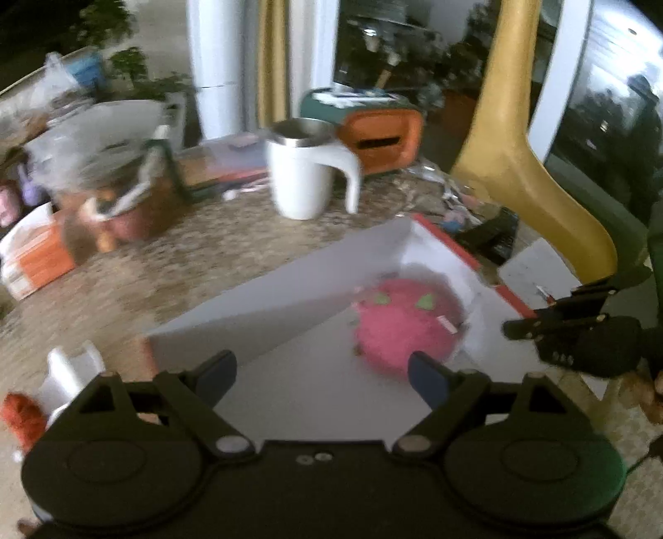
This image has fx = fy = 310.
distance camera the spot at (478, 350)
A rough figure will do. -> Approximately 289 millimetres.
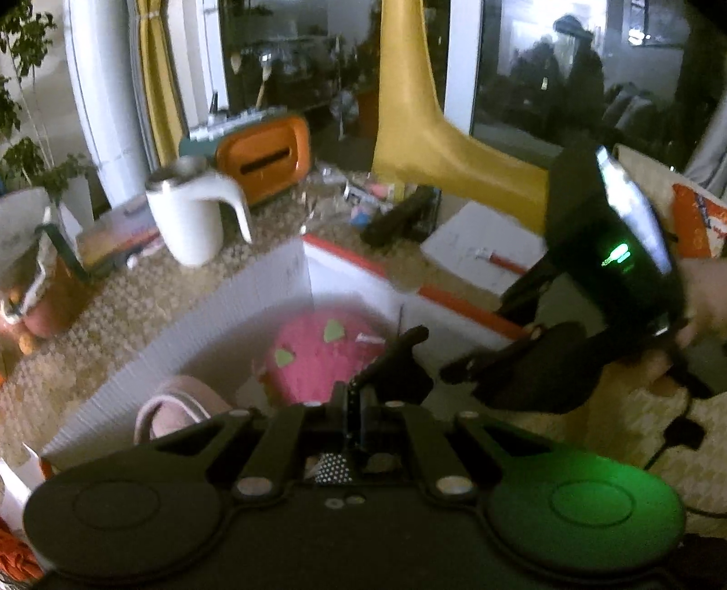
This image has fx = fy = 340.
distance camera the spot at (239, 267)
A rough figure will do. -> Approximately 428 millimetres.
